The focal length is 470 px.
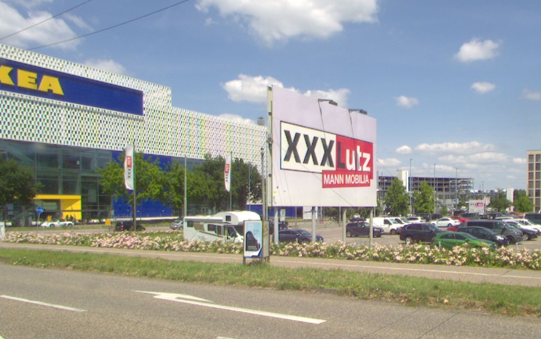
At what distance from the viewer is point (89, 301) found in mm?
8737

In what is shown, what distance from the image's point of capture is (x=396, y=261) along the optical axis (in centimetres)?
1346

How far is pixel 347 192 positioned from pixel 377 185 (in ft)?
9.59

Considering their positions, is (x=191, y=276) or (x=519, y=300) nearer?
(x=519, y=300)

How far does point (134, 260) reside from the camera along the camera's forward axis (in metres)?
14.3

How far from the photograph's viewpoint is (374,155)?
23.1 m

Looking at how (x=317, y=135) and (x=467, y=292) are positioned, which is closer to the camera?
(x=467, y=292)

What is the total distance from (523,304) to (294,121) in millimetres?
12327

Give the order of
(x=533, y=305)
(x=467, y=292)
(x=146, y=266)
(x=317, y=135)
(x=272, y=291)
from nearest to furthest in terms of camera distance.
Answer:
(x=533, y=305)
(x=467, y=292)
(x=272, y=291)
(x=146, y=266)
(x=317, y=135)

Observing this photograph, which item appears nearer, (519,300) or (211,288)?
(519,300)

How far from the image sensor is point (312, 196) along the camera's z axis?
62.1 feet

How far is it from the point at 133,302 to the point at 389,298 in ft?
15.0

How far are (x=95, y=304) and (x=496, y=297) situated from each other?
6.91 meters

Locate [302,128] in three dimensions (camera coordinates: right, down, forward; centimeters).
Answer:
(132, -152, 1857)

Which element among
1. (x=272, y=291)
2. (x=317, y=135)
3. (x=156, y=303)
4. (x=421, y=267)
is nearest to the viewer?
(x=156, y=303)

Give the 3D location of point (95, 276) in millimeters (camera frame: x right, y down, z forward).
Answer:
(-4484, 2673, 12549)

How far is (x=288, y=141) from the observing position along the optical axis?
704 inches

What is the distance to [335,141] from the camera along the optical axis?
20.3 metres

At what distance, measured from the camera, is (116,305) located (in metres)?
8.30

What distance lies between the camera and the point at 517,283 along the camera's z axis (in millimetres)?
8848

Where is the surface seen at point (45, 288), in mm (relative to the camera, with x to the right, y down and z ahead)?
(-4825, 2479, 10618)

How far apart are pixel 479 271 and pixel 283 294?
16.7 feet

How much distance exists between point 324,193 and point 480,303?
1246cm
